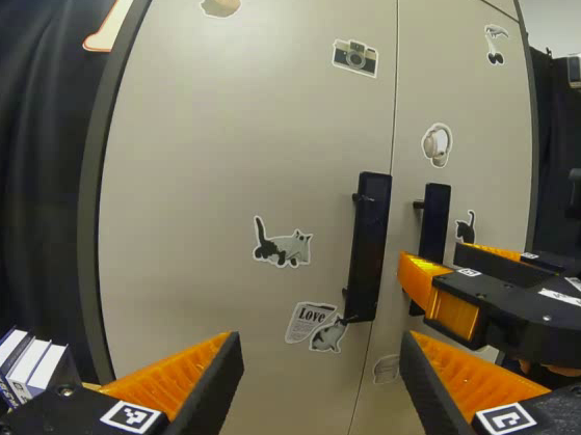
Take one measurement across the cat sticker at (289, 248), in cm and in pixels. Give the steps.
True span ≈ 4.9 cm
Edges: (255, 237), (309, 255)
Span in the image = sqrt((309 - 255)^2 + (255 - 237)^2) = 57 px
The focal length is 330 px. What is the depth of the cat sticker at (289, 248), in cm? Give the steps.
Distance = focal length * true span / span in the image = 330 * 4.9 / 57 = 28.4 cm
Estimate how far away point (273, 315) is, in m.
0.268
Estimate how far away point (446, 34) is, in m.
0.348
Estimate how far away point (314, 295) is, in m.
0.283
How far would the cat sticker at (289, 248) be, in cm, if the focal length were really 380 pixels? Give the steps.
Distance = focal length * true span / span in the image = 380 * 4.9 / 57 = 32.7 cm
